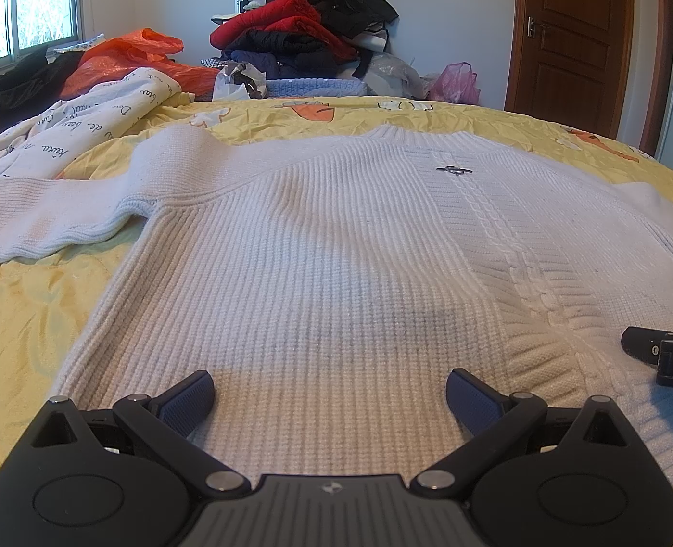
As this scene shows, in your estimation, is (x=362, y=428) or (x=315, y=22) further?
(x=315, y=22)

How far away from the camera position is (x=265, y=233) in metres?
0.217

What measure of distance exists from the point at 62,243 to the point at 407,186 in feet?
0.961

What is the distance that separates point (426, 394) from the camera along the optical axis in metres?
0.135

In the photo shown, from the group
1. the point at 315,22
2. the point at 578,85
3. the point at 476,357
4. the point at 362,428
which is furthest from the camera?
the point at 578,85

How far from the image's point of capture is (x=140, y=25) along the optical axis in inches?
74.38

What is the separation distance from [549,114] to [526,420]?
8.315 feet

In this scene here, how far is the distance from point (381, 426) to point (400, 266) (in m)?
0.093

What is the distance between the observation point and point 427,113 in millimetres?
519

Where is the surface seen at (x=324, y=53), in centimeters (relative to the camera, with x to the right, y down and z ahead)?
(-5.1, -99.9, 142.0)

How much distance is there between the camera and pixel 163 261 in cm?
19.6

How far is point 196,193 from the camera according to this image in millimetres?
253

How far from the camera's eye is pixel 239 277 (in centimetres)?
19.2

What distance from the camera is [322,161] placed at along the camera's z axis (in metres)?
0.329

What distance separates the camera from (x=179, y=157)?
27.9 centimetres

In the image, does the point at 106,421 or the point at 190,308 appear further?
the point at 190,308

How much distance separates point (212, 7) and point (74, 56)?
1.641 metres

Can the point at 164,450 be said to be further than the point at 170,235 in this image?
No

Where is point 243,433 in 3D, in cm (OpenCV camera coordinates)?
(-3.5, 5.9, 12.2)

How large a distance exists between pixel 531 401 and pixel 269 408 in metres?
0.094

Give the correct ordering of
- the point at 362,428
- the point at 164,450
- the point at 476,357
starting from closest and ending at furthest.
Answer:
the point at 164,450 < the point at 362,428 < the point at 476,357

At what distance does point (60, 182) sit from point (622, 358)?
0.520 m

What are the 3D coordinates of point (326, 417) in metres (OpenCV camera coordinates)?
(-0.004, 0.054, 0.129)
